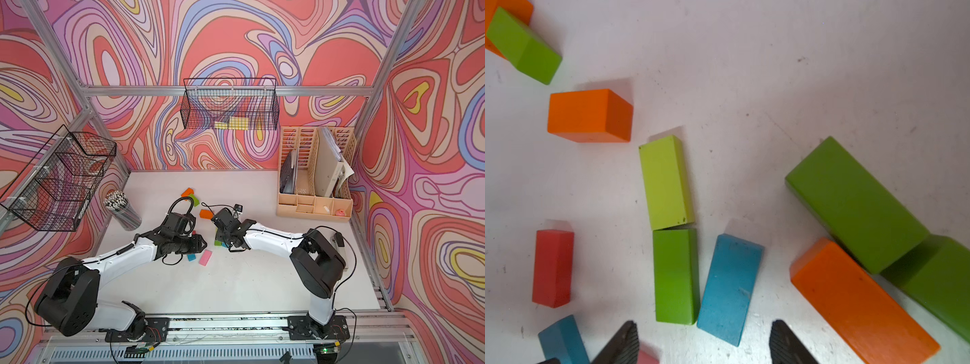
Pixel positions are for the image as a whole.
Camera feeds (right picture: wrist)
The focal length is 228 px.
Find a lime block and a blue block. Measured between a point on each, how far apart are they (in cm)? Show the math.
Lime block: at (666, 183), depth ≈ 16.1 cm
Blue block: at (729, 288), depth ≈ 14.7 cm
Difference in the image plane ≈ 7.7 cm
Depth difference = 16.1 − 14.7 = 1.4 cm
Distance = √(difference in the image plane² + depth difference²) = √(7.7² + 1.4²) = 7.8 cm
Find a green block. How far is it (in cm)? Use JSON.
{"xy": [676, 276], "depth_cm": 15.8}
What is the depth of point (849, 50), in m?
0.139
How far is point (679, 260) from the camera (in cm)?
15.7
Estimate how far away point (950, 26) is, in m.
0.124
